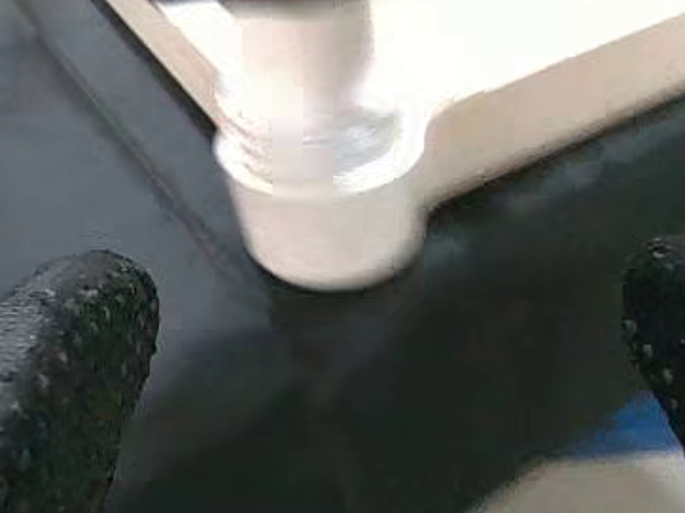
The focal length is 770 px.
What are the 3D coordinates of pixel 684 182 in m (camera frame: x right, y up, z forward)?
(0.105, 0.023, 0.236)

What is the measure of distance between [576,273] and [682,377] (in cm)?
13.4

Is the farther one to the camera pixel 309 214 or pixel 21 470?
pixel 309 214

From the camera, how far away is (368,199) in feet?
0.618

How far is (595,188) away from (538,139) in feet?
0.072

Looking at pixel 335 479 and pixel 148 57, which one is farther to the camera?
pixel 148 57

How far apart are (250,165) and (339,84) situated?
0.105 feet

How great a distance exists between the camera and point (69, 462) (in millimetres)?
71

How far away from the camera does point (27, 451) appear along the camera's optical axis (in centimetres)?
6.4

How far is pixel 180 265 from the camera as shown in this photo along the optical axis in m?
0.226

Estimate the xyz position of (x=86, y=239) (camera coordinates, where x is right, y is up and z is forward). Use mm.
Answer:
(-80, 5, 241)

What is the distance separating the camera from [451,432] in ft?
0.712

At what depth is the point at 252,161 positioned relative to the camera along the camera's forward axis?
18.7 cm

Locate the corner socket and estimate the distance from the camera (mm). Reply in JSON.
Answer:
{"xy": [316, 199], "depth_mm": 185}

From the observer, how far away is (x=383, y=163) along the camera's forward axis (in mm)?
187

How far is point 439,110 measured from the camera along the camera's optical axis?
8.07 inches

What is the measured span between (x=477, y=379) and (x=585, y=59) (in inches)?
3.86

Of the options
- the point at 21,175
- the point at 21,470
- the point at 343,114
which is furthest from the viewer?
the point at 21,175
